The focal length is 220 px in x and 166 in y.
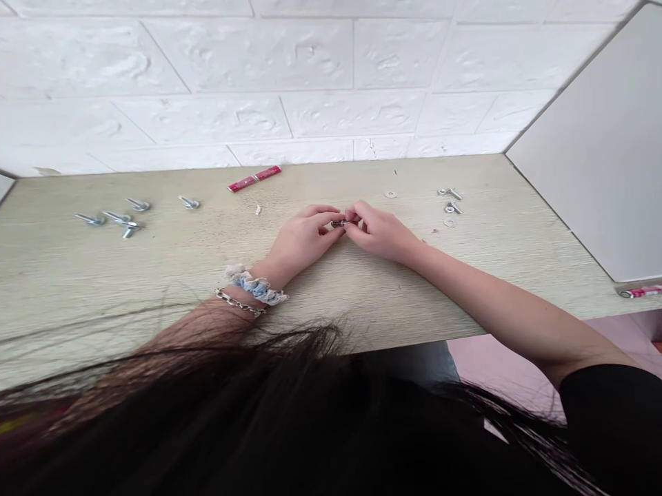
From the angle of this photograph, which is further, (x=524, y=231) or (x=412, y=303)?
(x=524, y=231)

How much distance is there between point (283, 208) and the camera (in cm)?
36.1

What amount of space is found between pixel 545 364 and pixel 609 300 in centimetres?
18.0

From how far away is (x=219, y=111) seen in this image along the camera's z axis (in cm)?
32.0

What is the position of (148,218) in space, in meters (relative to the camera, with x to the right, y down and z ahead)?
(-0.273, -0.060, 0.377)

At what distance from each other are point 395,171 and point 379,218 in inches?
8.09

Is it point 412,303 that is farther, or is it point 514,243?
point 514,243

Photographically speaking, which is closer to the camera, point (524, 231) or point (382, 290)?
point (382, 290)

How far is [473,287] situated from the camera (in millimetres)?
215

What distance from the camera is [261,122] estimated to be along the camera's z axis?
33.5 cm

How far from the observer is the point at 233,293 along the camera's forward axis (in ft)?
0.80

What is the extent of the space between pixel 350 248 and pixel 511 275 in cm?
23.0

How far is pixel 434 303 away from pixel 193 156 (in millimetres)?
482

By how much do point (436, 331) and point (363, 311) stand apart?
9.2cm

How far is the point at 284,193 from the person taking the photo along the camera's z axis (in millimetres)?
379

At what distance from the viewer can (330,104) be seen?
0.30 metres

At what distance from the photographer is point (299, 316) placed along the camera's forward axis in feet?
0.88

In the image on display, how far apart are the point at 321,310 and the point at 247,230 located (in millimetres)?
190

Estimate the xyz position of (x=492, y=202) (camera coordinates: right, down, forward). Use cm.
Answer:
(27.7, -10.3, 34.0)

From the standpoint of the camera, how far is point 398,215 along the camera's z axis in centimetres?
33.6

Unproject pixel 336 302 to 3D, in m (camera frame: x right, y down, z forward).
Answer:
(0.008, 0.089, 0.274)
